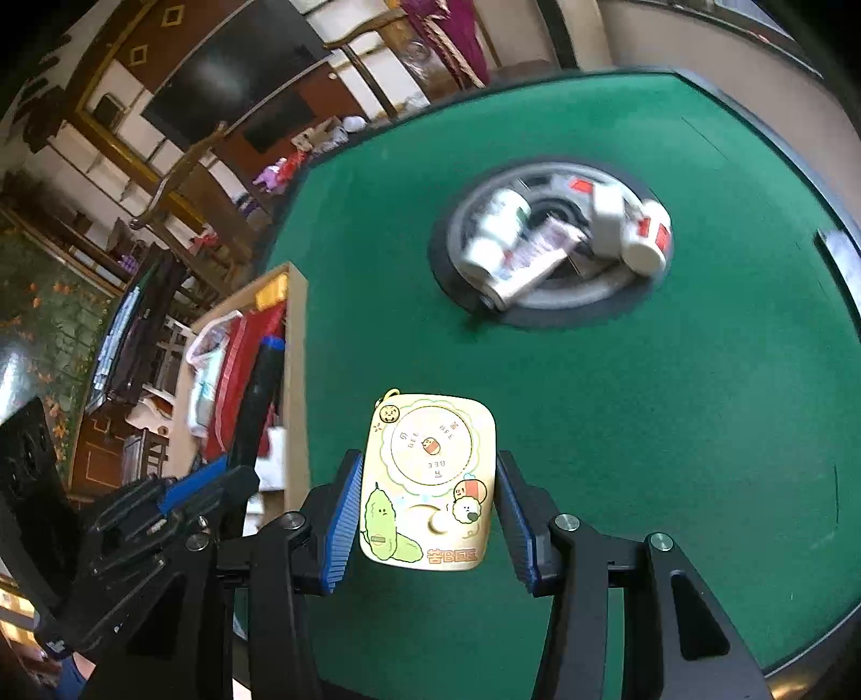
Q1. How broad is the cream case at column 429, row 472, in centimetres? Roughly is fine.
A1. Maybe 4 cm.

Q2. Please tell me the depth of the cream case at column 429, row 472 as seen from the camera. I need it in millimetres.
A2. 104 mm, roughly.

